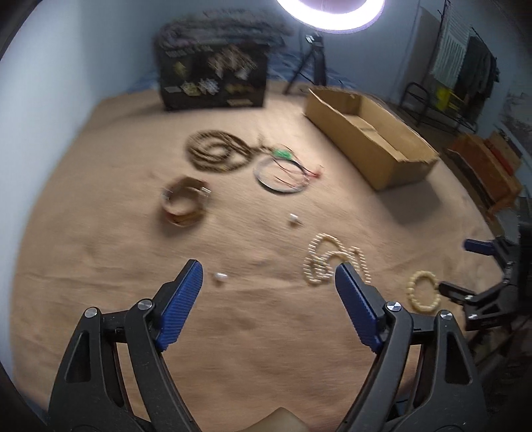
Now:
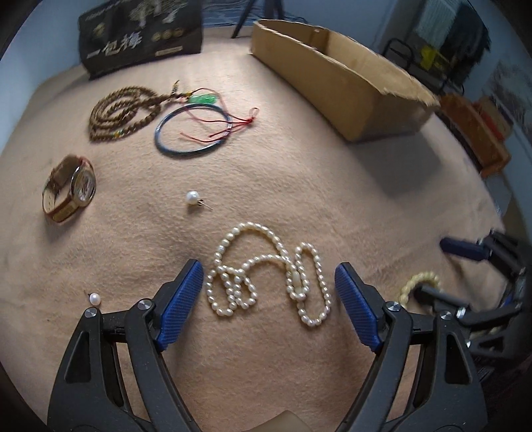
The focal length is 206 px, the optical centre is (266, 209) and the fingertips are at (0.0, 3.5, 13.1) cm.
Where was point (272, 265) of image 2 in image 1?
[337, 257]
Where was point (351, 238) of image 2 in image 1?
[378, 246]
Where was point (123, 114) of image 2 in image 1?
[225, 154]
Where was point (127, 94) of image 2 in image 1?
[220, 137]
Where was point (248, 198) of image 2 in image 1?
[322, 221]
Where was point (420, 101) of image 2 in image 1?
[422, 162]
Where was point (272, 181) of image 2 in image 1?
[335, 213]
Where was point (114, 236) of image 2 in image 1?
[237, 237]
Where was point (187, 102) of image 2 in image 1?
[271, 153]
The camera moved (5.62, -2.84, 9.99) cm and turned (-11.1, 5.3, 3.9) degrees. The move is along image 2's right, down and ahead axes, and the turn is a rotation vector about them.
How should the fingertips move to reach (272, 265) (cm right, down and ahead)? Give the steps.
Same point in image 1: (337, 257)
Lens distortion: too large to triangulate
Depth ~ 12.2 cm
Right of the camera = (x - centre x) * depth / focal length = (272 - 266) * 12.2 / 206 = 0.4 cm
Down from the camera = (y - centre y) * depth / focal length = (265 - 209) * 12.2 / 206 = 3.3 cm
From the fingertips = (right, down, depth) - fingertips = (0.4, 3.3, 12.2) - (0.0, 3.5, 13.1) = (0.4, -0.2, -0.9) cm
Between the fingers? yes
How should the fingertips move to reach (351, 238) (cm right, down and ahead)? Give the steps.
Same point in image 1: (378, 246)
Lens distortion: too large to triangulate
Depth ~ 13.7 cm
Right of the camera ~ 6.1 cm
Down from the camera ~ 2.1 cm
From the fingertips = (right, down, depth) - fingertips = (6.1, 2.1, 13.7) - (0.0, 3.5, 13.1) = (6.1, -1.4, 0.6) cm
Between the fingers? no
